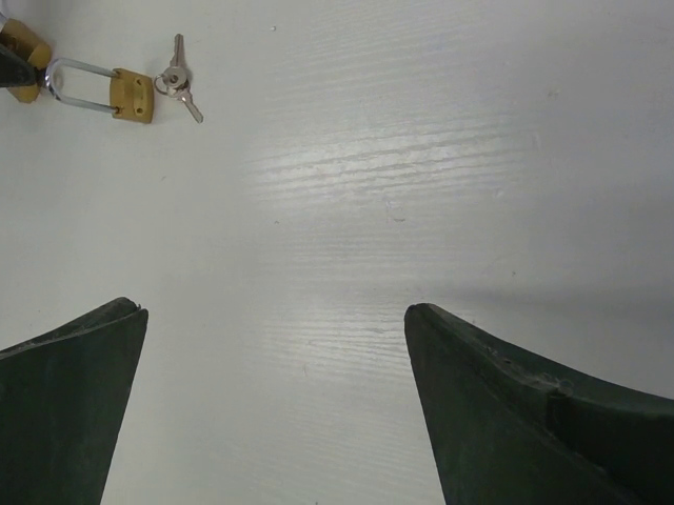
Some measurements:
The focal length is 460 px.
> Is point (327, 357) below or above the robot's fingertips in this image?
below
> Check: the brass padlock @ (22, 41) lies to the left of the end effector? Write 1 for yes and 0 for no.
1
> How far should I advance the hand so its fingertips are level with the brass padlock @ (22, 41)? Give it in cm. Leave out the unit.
24.7
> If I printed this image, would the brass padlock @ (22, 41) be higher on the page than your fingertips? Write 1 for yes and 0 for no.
1
